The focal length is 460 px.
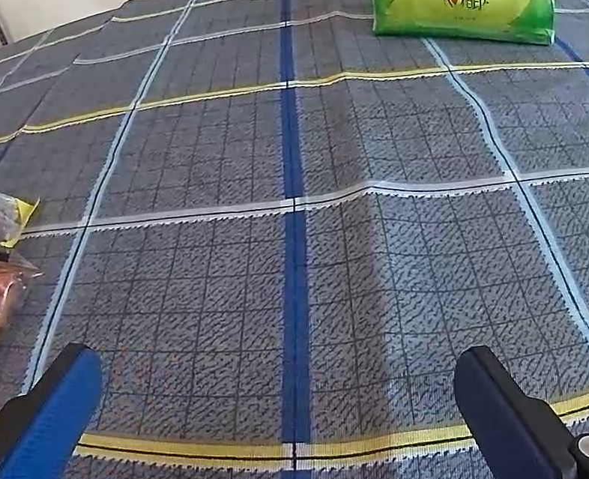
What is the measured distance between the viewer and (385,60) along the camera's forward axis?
284 mm

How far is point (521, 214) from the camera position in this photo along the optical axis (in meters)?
0.178

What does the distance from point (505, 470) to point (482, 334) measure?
0.237ft

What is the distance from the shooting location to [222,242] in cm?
19.4

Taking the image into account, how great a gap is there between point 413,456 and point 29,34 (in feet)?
2.702

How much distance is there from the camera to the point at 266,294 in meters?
0.172

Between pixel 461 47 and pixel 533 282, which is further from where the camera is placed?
pixel 461 47

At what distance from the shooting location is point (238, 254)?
0.187 meters

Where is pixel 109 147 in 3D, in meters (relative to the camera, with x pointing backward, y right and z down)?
(-0.260, -0.112, -0.055)

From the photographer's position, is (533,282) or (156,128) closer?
(533,282)

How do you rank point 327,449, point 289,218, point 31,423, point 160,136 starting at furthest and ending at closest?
point 160,136
point 289,218
point 327,449
point 31,423

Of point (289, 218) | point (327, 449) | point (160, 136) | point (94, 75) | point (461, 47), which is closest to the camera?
point (327, 449)

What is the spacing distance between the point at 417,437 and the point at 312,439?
0.031 meters

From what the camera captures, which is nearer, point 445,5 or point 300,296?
point 300,296

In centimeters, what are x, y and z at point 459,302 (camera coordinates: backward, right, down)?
(-15.6, 5.9, 2.3)

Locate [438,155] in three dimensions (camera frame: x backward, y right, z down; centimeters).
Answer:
(-21.1, 6.9, -4.0)

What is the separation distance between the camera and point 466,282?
0.161m

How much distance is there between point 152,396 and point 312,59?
239mm

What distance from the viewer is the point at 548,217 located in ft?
0.576

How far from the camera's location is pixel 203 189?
0.219 m

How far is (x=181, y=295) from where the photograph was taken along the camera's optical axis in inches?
6.96

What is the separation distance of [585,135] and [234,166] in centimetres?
18.8

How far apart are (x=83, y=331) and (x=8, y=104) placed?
0.295 m
